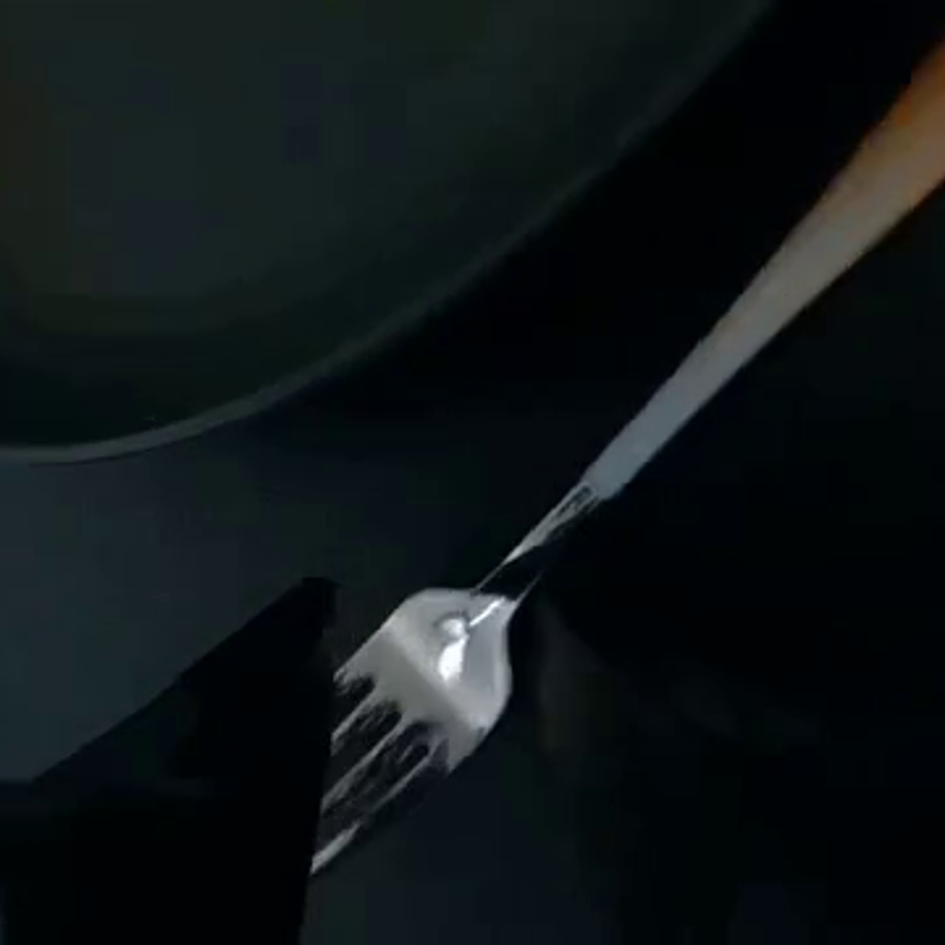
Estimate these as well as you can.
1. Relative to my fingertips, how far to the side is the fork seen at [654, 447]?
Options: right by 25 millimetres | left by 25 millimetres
right by 25 millimetres
